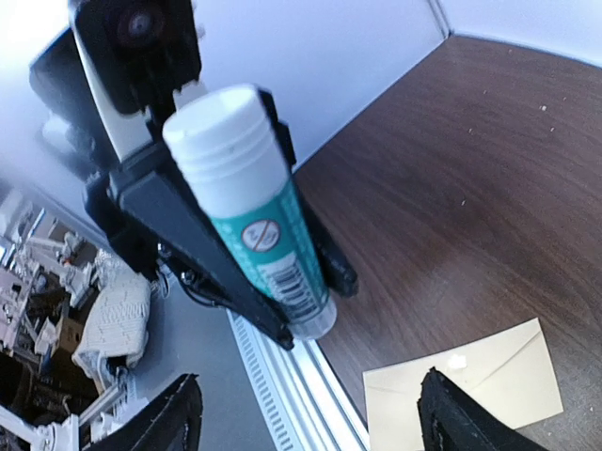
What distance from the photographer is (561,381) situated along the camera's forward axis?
0.739 ft

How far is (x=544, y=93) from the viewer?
41.9 centimetres

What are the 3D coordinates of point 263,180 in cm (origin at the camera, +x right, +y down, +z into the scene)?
(-0.9, -0.9, 7.0)

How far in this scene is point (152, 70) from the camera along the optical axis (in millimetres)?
88

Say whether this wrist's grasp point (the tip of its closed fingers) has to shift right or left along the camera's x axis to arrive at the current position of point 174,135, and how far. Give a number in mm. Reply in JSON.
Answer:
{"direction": "left", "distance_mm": 30}

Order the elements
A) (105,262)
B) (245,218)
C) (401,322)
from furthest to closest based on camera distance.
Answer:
(105,262) > (401,322) > (245,218)

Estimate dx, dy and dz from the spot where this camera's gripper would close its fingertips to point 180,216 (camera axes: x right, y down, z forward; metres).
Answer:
(-0.044, -0.057, 0.010)

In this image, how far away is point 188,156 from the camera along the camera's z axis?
2.48 inches

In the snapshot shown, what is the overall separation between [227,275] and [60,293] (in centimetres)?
412.8

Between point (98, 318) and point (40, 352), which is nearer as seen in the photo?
point (98, 318)

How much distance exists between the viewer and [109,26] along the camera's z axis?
6.6cm

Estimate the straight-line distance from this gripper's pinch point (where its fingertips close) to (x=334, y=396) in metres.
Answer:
0.33

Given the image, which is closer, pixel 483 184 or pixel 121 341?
pixel 483 184

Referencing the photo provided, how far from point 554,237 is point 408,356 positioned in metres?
0.23

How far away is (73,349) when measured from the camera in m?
2.11

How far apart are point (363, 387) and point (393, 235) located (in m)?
0.22

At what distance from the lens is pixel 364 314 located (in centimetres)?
41.5

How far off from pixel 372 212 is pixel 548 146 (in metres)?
0.31

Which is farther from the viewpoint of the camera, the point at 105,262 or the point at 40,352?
the point at 40,352

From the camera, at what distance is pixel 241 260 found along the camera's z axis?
85 mm

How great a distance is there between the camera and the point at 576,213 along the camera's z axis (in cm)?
30.3

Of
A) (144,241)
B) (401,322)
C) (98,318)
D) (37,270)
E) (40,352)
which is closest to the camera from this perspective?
(144,241)

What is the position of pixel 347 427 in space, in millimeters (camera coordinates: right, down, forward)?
(51, 248, 332)

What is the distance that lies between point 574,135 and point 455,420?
0.50 metres

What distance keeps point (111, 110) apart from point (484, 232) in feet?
1.37

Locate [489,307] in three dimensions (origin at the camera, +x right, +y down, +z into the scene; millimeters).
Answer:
(214, 98, 320)

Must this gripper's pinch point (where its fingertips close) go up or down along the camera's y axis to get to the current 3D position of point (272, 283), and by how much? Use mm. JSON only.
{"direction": "up", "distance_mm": 38}
